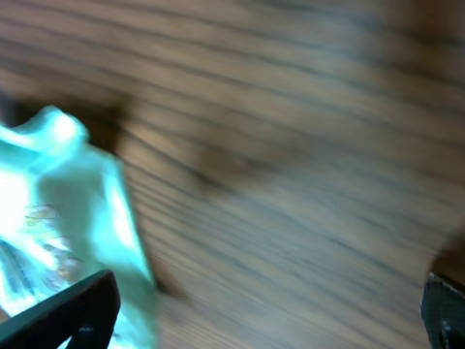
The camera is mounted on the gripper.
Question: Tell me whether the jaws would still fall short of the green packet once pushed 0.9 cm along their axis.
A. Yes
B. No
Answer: A

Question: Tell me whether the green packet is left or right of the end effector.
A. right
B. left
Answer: B

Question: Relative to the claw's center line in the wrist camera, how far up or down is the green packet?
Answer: 0.8 cm up

